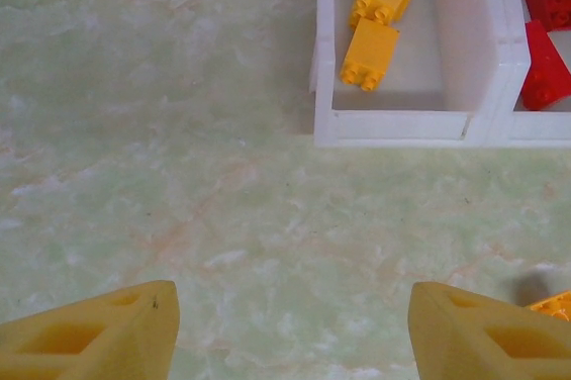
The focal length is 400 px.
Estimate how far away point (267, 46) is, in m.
0.328
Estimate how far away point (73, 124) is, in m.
0.306
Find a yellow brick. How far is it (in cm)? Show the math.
Position in the image: (368, 57)
Opposite edges: (358, 84), (380, 25)
Size in pixels = √((380 - 358)² + (84 - 25)²) = 63 px
Physical size ≈ 4.7 cm
Distance from the camera = focal length · physical size / size in pixels = 400 · 4.7 / 63 = 29.8 cm
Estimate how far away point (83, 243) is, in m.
0.284
